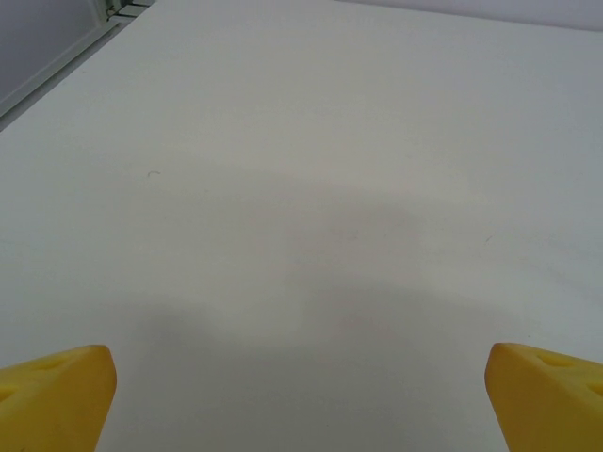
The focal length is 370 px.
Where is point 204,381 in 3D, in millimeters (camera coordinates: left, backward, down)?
(36, -142, 60)

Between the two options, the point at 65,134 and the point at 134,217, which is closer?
the point at 134,217

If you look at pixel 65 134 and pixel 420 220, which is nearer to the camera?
pixel 420 220

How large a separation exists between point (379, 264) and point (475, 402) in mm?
69

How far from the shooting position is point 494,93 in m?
0.282

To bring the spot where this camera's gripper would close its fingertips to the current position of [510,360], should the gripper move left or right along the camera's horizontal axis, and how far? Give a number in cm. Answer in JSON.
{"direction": "right", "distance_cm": 4.7}

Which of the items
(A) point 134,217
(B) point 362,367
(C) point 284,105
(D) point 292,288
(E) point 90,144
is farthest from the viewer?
(C) point 284,105

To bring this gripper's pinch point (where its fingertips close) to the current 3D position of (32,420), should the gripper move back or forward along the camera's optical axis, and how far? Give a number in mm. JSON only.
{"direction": "back", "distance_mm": 27}

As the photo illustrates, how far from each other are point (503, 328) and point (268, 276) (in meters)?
0.107

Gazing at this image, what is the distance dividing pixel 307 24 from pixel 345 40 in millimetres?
49

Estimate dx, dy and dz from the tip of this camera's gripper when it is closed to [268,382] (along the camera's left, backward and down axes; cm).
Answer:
(1.3, -5.0, 2.6)

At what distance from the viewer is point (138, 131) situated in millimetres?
241

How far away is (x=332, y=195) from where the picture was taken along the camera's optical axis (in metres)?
0.208

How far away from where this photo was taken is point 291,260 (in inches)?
7.05

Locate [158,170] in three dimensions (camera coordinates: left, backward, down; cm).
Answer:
(8.2, -21.7, -3.2)

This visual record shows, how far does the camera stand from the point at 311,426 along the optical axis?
133 millimetres

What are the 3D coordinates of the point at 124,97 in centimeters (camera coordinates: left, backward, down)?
(12.5, -26.5, -9.3)

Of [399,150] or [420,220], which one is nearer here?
[420,220]

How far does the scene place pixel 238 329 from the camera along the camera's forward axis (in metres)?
0.157

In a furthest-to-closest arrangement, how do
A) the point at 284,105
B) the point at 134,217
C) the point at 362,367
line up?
the point at 284,105 → the point at 134,217 → the point at 362,367

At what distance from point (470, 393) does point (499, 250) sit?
7.7 cm

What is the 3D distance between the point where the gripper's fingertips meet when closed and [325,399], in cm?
5.7

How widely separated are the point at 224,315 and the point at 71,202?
0.112 m

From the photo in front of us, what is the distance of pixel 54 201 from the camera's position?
7.86 inches

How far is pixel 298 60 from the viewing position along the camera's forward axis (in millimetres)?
307

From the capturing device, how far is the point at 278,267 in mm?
176

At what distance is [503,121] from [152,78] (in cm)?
26.2
